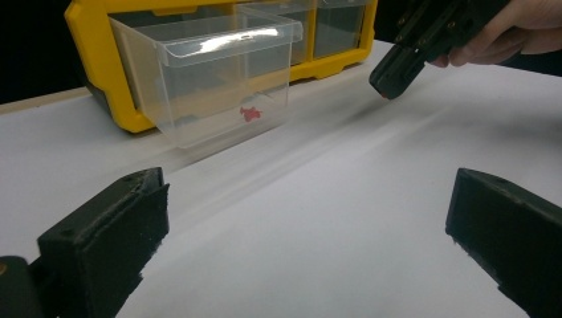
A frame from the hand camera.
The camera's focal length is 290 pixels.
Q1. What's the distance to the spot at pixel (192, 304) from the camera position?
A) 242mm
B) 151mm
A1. B)

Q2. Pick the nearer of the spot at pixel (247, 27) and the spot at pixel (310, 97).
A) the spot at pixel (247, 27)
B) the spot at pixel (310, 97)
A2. A)

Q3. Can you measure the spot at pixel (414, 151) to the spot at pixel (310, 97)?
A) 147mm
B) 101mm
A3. A)

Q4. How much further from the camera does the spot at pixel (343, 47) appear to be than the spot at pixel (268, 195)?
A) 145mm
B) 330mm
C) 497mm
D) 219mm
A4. D)

